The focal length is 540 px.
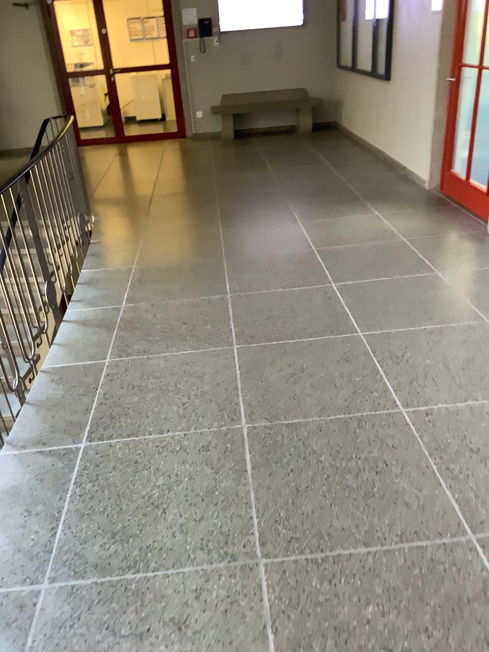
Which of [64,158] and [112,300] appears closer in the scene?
[112,300]

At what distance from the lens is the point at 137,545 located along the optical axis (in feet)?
5.96

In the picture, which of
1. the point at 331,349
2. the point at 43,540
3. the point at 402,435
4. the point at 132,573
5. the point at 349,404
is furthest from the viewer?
the point at 331,349

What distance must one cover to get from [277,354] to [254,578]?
1.32m

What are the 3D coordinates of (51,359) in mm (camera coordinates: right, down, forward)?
(-1049, 219, 2949)

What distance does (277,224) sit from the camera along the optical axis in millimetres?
4688

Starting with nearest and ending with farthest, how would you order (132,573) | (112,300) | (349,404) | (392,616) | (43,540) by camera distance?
(392,616) < (132,573) < (43,540) < (349,404) < (112,300)

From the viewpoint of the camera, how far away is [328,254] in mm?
4000

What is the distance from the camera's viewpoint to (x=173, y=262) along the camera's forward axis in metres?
4.12

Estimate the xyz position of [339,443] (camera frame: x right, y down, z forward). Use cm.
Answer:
(39, 50, 219)

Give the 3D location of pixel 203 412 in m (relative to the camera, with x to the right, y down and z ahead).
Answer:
(-0.18, 0.42, 2.44)

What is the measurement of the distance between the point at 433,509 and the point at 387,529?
188 millimetres

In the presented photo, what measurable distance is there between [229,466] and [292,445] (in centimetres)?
27

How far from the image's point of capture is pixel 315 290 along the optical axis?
3.48 meters

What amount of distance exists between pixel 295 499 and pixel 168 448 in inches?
23.3

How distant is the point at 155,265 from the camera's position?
4.11m

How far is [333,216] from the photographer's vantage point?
4.75 m

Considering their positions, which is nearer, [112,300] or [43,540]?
[43,540]

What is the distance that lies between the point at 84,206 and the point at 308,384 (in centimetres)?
247

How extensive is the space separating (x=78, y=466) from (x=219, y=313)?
138 centimetres

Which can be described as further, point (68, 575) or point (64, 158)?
point (64, 158)

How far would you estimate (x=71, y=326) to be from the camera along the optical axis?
331 centimetres

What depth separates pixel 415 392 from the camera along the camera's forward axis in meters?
2.44
